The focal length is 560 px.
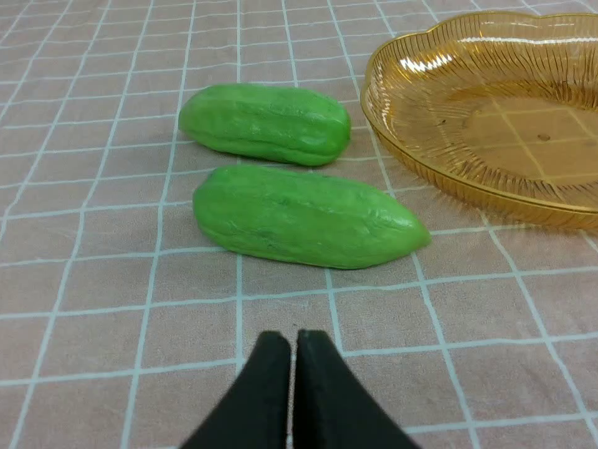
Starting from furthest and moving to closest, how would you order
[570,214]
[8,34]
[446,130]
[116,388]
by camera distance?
1. [8,34]
2. [446,130]
3. [570,214]
4. [116,388]

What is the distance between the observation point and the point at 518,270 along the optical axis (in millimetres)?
298

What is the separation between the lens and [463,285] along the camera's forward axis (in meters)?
0.29

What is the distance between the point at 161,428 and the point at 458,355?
0.14 m

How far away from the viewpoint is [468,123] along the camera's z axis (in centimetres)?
40.2

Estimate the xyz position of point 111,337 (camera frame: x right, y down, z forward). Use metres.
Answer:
(-0.092, 0.055, 0.273)

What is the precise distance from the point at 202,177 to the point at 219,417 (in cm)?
29.6

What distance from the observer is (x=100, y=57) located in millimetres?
503

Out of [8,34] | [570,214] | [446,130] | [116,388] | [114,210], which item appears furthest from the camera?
[8,34]

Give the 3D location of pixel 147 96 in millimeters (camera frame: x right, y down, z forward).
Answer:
(-121, -103, 448)

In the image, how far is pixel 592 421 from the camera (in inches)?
9.31

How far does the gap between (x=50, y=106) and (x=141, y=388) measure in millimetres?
281

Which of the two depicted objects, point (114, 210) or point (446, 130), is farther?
point (446, 130)

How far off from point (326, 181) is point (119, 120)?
0.20 meters

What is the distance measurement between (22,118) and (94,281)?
0.649 feet

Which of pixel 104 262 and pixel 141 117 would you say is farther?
pixel 141 117

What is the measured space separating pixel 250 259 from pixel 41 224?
133 mm

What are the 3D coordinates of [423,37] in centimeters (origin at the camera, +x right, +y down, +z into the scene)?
(9.5, -14.2, 43.4)

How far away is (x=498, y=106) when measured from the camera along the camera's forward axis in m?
0.42

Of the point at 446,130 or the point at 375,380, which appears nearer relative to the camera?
the point at 375,380

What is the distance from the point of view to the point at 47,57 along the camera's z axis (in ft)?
1.66

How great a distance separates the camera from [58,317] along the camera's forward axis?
0.28 m

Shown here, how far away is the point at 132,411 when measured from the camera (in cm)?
24.3
